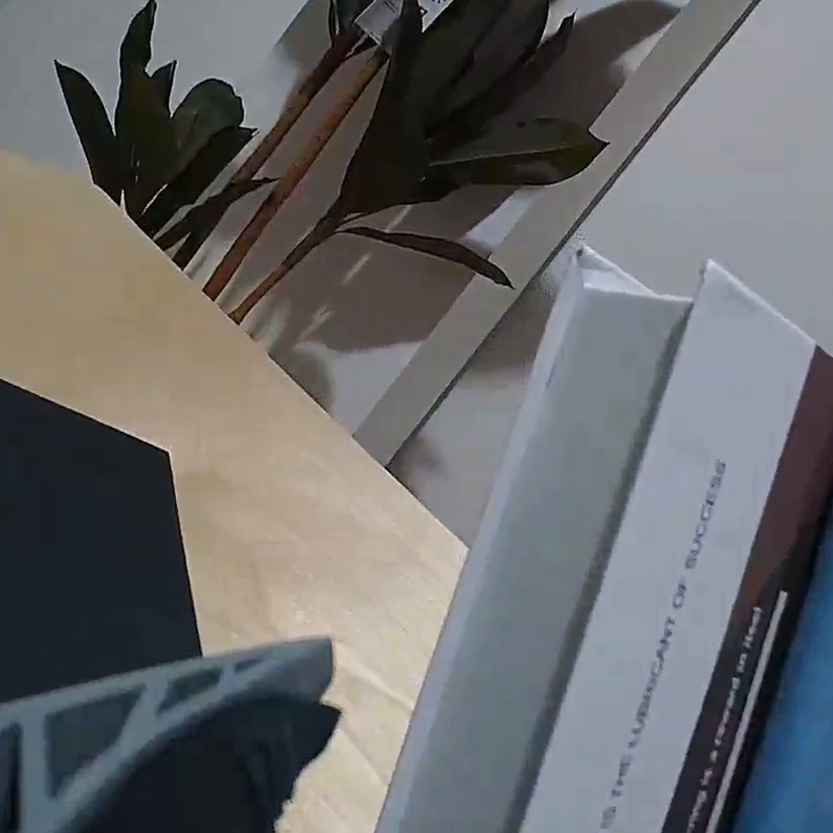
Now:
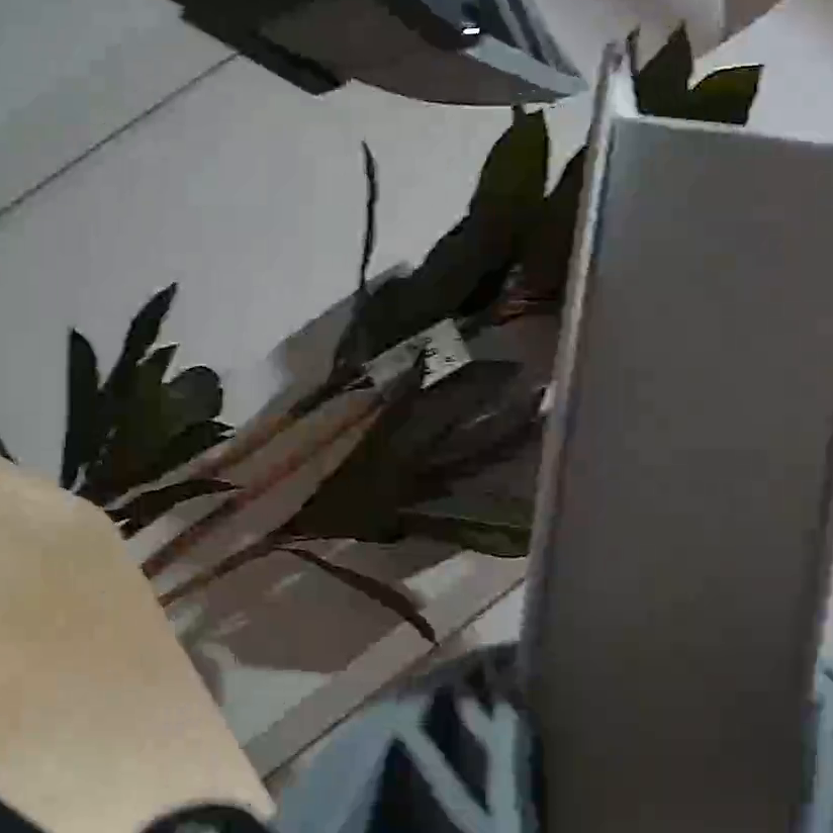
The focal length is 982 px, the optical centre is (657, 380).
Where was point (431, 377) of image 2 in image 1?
[427, 17]
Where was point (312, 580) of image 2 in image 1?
[380, 256]
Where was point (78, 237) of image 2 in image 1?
[65, 1]
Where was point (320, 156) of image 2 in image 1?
out of view
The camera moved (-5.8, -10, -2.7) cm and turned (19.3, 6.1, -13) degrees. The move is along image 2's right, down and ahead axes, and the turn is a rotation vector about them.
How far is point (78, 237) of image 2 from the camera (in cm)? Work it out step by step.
In image 1: (65, 1)
Lens distortion: too large to triangulate
Depth ≈ 183.6 cm
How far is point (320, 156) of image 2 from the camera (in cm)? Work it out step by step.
In image 1: out of view, so can't triangulate
Depth ≈ 187.0 cm
